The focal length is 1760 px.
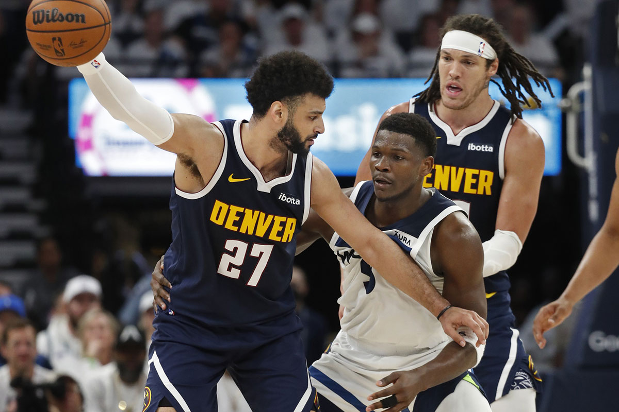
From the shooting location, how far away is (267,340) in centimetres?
730

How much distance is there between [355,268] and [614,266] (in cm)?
207

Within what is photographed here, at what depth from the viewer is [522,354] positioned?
8375 millimetres

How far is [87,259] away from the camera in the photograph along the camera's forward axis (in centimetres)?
2119

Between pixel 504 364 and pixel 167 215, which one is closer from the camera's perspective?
pixel 504 364

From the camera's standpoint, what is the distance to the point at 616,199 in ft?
29.5

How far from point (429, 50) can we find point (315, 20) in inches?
94.7

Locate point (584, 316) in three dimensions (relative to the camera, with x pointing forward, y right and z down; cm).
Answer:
(1202, 188, 75)

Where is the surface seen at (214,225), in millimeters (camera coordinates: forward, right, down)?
(7066, -381, 78)

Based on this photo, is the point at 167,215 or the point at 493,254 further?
the point at 167,215

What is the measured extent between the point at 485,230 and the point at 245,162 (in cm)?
174

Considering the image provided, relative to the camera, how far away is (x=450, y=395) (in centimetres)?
723

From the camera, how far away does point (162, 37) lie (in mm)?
22062

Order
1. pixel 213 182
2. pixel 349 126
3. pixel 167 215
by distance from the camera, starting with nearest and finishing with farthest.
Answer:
1. pixel 213 182
2. pixel 349 126
3. pixel 167 215

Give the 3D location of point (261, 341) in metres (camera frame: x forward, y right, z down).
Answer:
(7.27, -0.20, 0.56)

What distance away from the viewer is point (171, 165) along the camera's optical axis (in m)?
20.0

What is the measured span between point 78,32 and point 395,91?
43.3 ft

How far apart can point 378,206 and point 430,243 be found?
18.4 inches

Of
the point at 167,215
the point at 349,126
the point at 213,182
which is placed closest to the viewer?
the point at 213,182

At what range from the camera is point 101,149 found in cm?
1995

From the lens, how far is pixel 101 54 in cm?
696

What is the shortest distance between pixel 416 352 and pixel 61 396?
5.64 m

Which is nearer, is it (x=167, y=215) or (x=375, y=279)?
(x=375, y=279)
